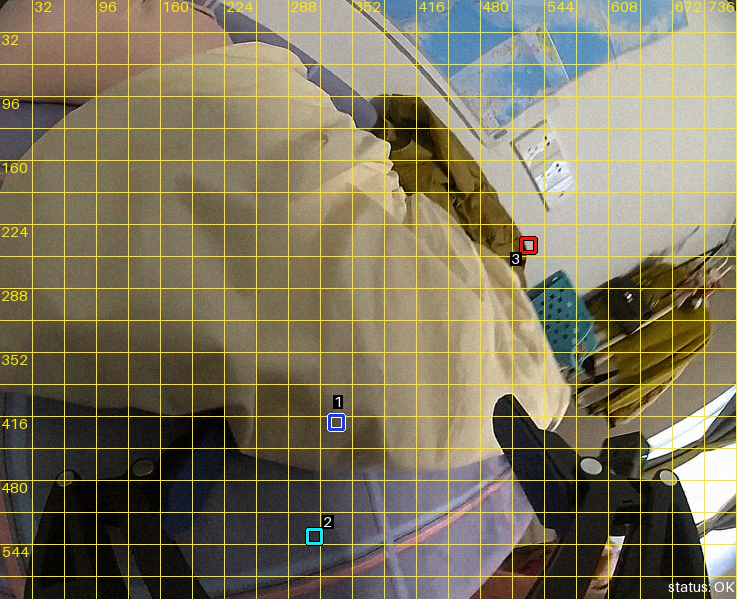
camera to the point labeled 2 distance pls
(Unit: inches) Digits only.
4.3
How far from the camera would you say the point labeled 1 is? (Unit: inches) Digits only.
4.5
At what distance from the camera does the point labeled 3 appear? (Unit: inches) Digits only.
29.8
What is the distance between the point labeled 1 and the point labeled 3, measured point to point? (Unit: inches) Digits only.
31.4
